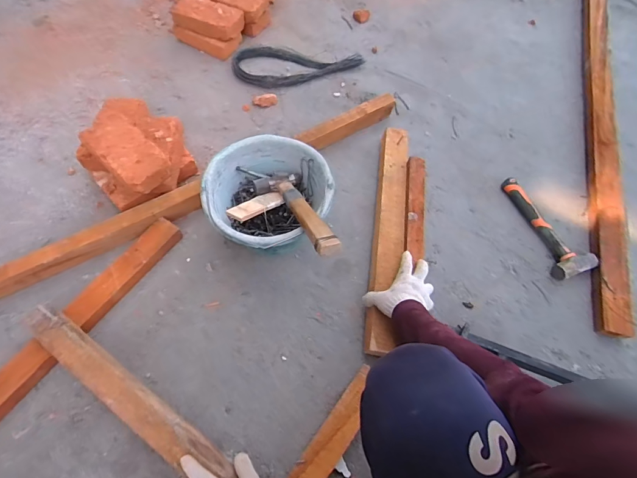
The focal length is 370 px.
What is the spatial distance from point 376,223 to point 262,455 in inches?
21.13

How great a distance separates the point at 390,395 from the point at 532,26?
145.9cm

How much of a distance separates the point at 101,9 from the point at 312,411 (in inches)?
55.07

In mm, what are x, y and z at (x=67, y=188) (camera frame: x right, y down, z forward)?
(-635, -127, 943)

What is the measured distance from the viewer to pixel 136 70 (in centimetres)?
113.3

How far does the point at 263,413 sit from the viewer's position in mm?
723

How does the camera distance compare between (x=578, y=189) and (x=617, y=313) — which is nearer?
(x=617, y=313)

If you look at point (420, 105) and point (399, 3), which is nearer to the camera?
point (420, 105)

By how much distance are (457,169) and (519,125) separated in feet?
0.876

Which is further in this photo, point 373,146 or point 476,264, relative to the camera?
point 373,146

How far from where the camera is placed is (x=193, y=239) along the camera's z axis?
2.889ft

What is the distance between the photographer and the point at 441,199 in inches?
37.50

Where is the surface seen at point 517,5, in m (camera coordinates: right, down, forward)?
(0.711, -0.831, 1.328)

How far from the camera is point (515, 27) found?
4.232 feet

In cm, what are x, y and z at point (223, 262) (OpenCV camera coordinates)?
(-21.8, 5.4, 85.0)

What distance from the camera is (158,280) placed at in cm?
83.5

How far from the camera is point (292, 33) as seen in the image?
4.170 ft

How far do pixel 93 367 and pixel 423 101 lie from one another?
1078mm

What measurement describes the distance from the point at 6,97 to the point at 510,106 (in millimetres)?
1466

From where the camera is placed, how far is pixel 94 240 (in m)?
0.811

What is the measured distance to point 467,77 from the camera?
1.165 m

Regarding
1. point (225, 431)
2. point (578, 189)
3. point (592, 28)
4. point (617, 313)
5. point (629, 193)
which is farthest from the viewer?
point (592, 28)

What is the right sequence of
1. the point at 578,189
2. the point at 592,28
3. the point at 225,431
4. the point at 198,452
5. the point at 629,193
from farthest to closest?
1. the point at 592,28
2. the point at 629,193
3. the point at 578,189
4. the point at 225,431
5. the point at 198,452
